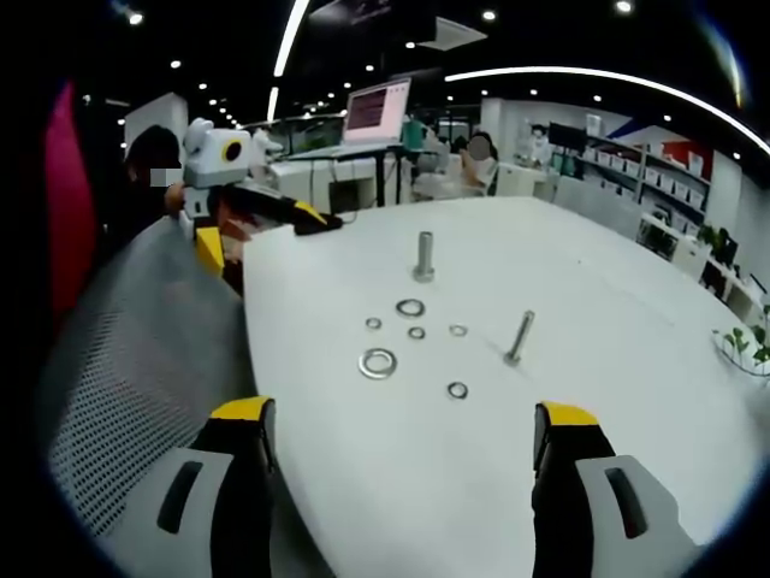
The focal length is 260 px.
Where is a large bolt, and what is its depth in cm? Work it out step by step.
Location: (424, 271)
Edge pixels: (423, 231), (423, 282)
Apparent size = 282 - 231 = 51 px
Actual size: about 7.0 cm
Distance = focal length * actual size / apparent size = 260 * 7.0 / 51 = 35.7 cm
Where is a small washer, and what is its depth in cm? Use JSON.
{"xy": [458, 390], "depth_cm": 20.5}
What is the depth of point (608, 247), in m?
0.55
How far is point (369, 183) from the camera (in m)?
2.12
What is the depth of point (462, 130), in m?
4.75
